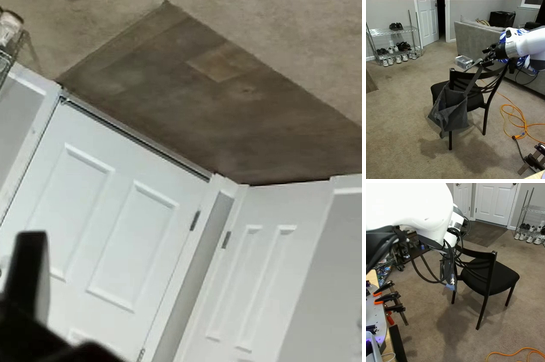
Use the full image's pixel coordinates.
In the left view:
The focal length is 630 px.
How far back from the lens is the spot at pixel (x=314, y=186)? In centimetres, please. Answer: Roughly 272.2cm from the viewpoint.
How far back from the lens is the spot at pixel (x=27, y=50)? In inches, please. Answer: Maybe 98.3in.
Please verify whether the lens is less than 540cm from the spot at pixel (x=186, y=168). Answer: yes
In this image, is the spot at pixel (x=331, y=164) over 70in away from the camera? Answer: yes
